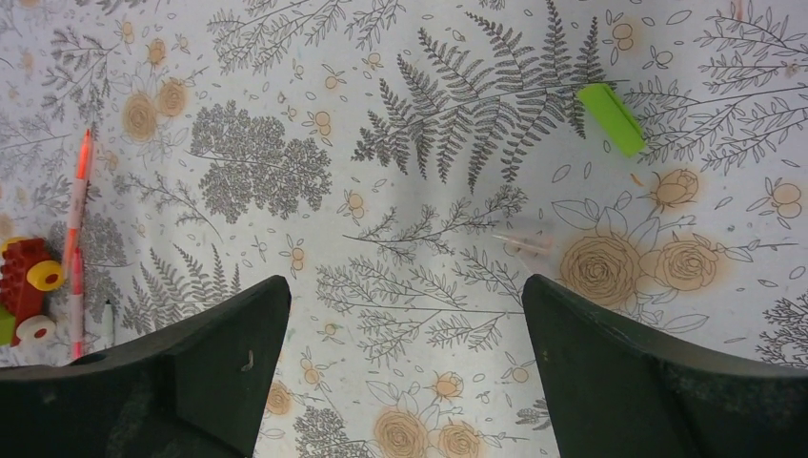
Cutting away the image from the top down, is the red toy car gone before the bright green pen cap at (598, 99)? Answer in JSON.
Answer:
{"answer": "no"}
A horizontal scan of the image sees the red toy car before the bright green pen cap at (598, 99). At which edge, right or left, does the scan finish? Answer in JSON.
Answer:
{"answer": "right"}
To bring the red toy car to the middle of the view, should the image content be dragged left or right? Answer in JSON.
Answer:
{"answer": "right"}
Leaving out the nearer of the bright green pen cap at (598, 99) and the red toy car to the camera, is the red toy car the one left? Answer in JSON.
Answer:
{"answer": "yes"}
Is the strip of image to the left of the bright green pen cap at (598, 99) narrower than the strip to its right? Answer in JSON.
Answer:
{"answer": "no"}
